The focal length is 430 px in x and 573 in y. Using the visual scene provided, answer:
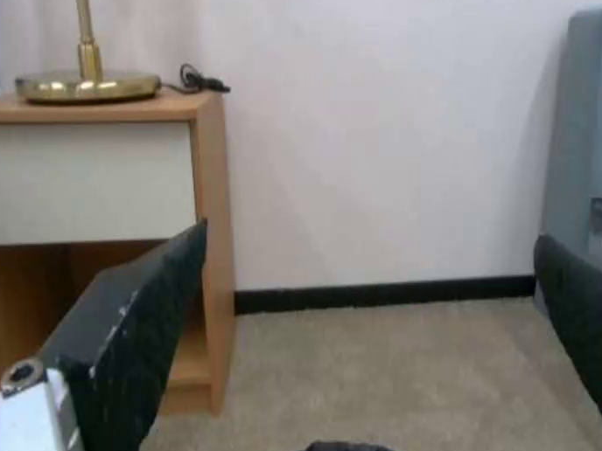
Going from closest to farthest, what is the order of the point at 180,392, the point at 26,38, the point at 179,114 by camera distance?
the point at 179,114 < the point at 180,392 < the point at 26,38

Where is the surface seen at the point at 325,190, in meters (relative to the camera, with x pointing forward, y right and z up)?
(1.070, 0.065, 0.066)

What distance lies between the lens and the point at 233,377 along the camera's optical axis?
3.008 feet

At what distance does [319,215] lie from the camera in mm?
1086

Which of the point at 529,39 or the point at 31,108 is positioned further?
the point at 529,39

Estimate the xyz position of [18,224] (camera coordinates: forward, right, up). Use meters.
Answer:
(0.724, -0.450, 0.001)

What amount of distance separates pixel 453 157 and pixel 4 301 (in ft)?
3.228

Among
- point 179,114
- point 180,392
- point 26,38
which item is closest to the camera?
point 179,114

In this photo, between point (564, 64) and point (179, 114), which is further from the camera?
point (564, 64)

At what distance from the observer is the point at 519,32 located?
98.6 cm

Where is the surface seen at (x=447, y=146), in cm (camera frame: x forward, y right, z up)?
(105.4, 37.3, 15.0)

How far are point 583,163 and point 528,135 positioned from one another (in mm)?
149

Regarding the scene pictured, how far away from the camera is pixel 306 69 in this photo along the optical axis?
99.5 centimetres

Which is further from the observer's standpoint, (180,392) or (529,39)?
(529,39)

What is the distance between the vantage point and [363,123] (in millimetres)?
1032

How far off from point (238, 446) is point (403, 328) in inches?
18.91

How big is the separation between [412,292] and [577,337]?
1.066 m

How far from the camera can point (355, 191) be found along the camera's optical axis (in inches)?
42.27

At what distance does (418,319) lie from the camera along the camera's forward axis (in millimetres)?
1083

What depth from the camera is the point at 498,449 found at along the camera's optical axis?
2.376 feet

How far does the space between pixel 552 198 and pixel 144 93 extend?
0.974 m

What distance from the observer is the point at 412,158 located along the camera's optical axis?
105.9 cm

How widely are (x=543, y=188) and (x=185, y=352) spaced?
0.942 metres
